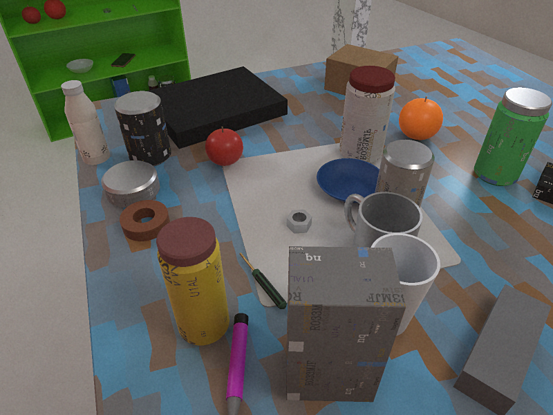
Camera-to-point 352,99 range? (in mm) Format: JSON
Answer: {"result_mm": 670}
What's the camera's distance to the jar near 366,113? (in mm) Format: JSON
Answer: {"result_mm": 668}
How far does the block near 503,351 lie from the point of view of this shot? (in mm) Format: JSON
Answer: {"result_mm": 441}
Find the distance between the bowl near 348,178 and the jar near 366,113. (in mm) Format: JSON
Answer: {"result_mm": 109}
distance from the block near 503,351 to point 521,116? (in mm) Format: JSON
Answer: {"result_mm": 350}
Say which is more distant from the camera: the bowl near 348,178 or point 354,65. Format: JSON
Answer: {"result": "point 354,65"}
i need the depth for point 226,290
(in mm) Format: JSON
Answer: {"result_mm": 544}
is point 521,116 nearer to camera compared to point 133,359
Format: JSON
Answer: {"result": false}
